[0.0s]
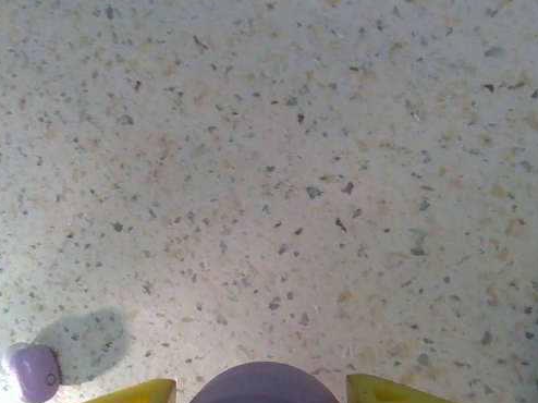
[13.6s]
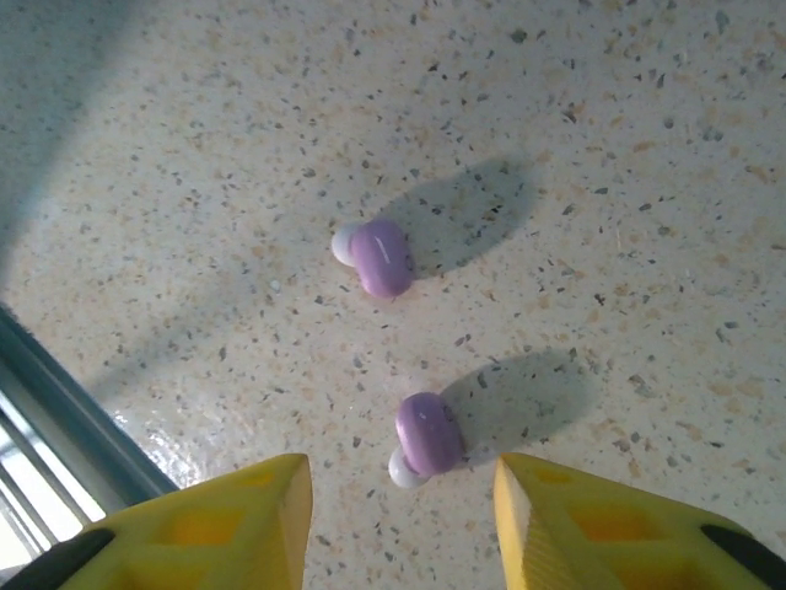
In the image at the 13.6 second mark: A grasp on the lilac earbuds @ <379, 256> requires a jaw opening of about 16 mm.
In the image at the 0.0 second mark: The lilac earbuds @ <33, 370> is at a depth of 153 mm.
